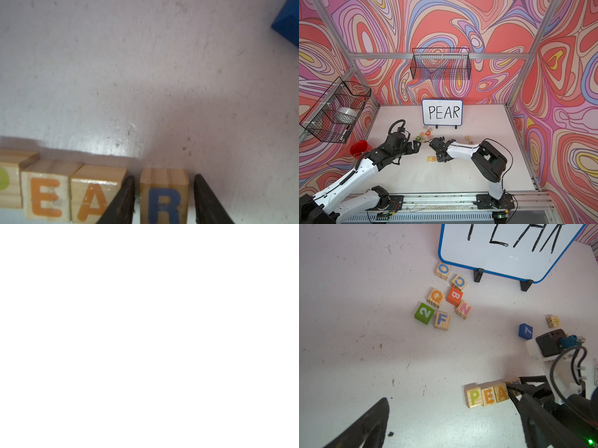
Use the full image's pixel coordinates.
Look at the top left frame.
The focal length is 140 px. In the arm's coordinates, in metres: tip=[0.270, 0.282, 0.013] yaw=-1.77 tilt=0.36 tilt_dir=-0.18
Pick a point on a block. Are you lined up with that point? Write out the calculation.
Block: at (96, 193)
Spot straight below the gripper: (168, 183)
Error right in the image: about -0.043 m
Error up in the image: about 0.001 m
Image right, in the arm's axes = (cos(yaw), sin(yaw)) = (cos(-1.77), sin(-1.77)) = (-0.198, -0.980)
Image up, in the arm's axes = (-sin(yaw), cos(yaw)) = (0.980, -0.198)
Move = error right * image right + error up * image up = -0.043 * (-0.198, -0.980) + 0.001 * (0.980, -0.198) = (0.009, 0.042) m
Goal = tip + move = (0.270, 0.282) + (0.009, 0.042) = (0.279, 0.324) m
Distance to move = sqrt(0.009^2 + 0.042^2) = 0.043 m
Lined up (within 0.02 m)? 0.043 >= 0.02, so no
